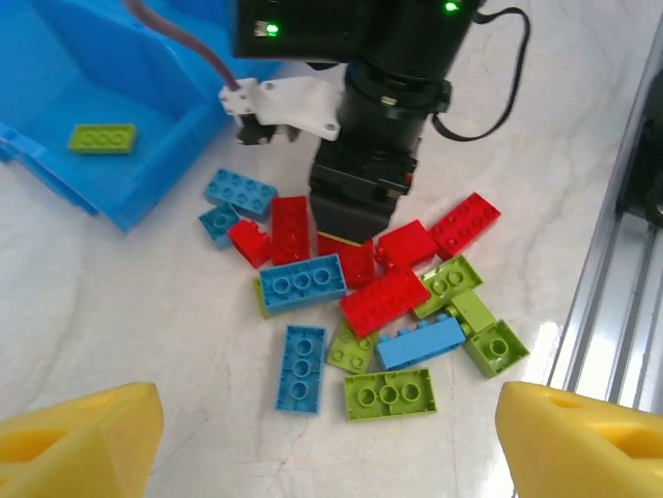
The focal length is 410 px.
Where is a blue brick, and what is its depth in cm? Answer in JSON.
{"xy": [300, 381], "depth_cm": 29.7}
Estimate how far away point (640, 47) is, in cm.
47.2
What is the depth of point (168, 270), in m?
0.369
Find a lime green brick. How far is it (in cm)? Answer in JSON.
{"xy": [495, 348], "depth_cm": 31.2}
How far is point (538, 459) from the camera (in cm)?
7.7
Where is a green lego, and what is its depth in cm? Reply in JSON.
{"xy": [401, 393], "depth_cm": 29.3}
